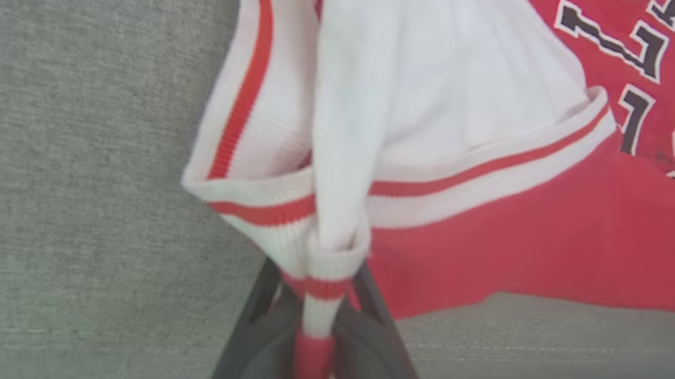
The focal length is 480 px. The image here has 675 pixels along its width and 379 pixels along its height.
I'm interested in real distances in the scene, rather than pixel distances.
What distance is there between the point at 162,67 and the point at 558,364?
0.711 feet

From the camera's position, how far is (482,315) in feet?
0.641

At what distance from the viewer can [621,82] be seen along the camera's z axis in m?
0.199

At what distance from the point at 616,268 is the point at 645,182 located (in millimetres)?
37

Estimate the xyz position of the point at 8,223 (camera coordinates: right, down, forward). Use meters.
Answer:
(-0.086, 0.009, 0.121)

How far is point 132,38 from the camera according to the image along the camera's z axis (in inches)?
5.17

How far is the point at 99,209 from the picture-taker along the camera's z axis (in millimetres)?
131

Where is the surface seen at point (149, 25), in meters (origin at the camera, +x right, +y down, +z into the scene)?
(-0.052, -0.046, 0.133)

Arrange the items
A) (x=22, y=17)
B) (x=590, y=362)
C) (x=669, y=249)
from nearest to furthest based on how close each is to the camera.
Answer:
(x=22, y=17)
(x=669, y=249)
(x=590, y=362)

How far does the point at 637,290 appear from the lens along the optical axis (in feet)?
0.669

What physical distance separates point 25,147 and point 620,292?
0.742 ft

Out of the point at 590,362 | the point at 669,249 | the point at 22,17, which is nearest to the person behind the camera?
the point at 22,17

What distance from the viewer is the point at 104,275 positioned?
135mm

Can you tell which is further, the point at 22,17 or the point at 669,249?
the point at 669,249

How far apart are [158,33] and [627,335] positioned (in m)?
0.256

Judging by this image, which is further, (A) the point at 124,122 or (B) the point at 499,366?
(B) the point at 499,366

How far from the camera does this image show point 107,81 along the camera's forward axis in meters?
0.129

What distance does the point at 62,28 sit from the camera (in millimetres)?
124

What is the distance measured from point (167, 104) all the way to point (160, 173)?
20 millimetres

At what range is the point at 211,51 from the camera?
140mm

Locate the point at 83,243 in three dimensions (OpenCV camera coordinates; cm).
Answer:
(-7.1, 1.5, 13.0)

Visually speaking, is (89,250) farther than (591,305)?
No

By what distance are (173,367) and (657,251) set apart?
19.7 cm
